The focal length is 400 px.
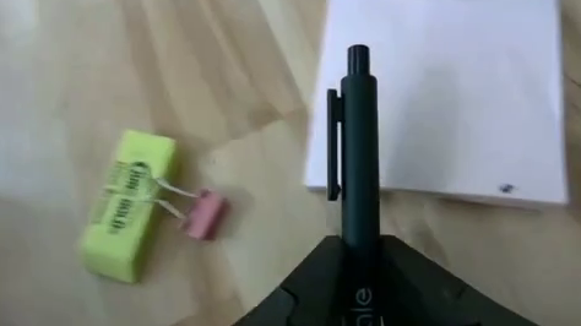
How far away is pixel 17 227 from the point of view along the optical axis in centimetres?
15.2

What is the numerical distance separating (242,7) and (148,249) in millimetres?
97

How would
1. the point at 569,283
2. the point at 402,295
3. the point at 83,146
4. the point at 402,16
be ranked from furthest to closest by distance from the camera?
the point at 83,146
the point at 402,16
the point at 569,283
the point at 402,295

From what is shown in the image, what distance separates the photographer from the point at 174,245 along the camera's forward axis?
136mm

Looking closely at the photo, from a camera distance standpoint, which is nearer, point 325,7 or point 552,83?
point 552,83

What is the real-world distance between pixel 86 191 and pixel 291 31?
95 millimetres

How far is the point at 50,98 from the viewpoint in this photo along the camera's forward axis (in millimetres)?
167

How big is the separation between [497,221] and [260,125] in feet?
0.275

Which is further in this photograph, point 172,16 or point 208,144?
point 172,16

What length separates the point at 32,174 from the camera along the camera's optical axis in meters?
0.158

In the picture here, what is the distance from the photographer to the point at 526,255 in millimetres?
109

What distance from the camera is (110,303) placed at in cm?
13.4

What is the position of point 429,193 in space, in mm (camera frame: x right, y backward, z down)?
(43, -118, 9)

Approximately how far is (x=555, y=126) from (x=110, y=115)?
15.3 cm

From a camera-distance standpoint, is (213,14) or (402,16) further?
(213,14)

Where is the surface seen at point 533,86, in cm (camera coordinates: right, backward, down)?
(7.5, -11.6, -2.4)

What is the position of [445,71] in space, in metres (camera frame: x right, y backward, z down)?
(0.050, -0.126, -0.030)

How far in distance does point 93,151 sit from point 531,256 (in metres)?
0.154

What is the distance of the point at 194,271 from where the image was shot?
13.1 centimetres

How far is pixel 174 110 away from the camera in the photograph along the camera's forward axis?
0.152 metres

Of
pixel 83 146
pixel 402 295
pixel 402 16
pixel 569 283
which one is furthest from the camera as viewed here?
pixel 83 146

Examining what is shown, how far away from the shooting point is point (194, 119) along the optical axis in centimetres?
14.9

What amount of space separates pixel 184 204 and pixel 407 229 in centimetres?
7.5
